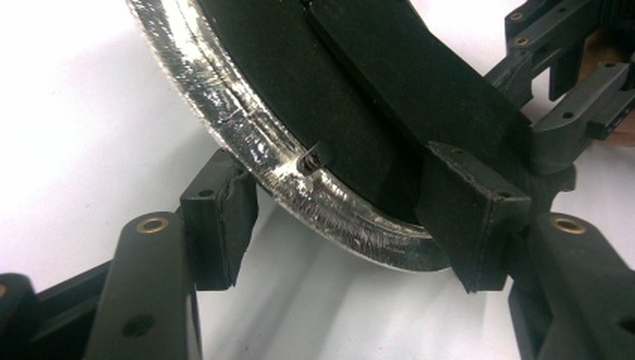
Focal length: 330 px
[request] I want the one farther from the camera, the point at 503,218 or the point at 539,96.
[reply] the point at 539,96
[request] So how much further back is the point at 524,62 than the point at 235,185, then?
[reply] 5.6 cm
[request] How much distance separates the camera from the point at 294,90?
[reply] 9.0 cm
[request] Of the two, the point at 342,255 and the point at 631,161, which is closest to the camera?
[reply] the point at 342,255
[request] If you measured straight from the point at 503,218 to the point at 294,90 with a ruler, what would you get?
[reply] 6.0 cm
